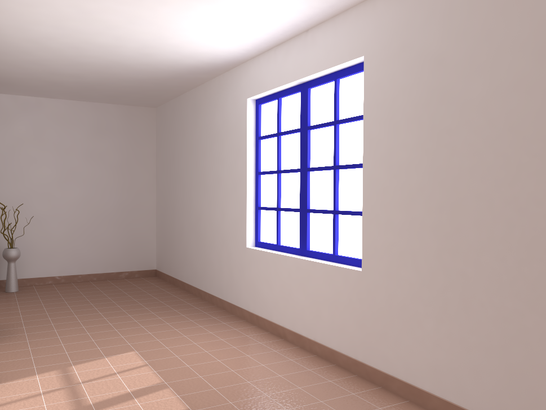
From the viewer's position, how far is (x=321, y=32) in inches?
147

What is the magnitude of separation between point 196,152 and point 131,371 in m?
3.12

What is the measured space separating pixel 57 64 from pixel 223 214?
2.22 metres

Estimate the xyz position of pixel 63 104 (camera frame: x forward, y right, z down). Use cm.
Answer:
(678, -284, -137)

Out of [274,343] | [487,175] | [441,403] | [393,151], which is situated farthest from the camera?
[274,343]

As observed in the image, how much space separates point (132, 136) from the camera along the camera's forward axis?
7243 millimetres

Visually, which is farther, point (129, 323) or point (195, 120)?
point (195, 120)

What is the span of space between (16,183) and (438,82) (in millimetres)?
5676

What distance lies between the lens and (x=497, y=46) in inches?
96.9

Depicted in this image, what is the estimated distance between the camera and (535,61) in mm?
2294

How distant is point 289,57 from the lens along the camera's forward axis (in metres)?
4.13

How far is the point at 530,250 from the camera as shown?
7.59ft

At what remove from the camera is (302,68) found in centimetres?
397

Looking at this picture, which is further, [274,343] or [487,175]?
[274,343]

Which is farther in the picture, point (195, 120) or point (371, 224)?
point (195, 120)

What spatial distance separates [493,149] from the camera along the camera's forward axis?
2480mm

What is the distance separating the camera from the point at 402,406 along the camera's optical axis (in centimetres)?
288

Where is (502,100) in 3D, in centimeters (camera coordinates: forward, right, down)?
(244, 111, -51)

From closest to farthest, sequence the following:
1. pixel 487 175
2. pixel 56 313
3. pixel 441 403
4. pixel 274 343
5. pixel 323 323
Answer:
1. pixel 487 175
2. pixel 441 403
3. pixel 323 323
4. pixel 274 343
5. pixel 56 313

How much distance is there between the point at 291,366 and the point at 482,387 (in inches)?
54.8

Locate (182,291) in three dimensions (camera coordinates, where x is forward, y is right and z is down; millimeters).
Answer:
(6246, -1138, 1088)

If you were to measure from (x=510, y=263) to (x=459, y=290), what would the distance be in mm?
345

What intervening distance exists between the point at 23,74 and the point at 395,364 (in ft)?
15.6
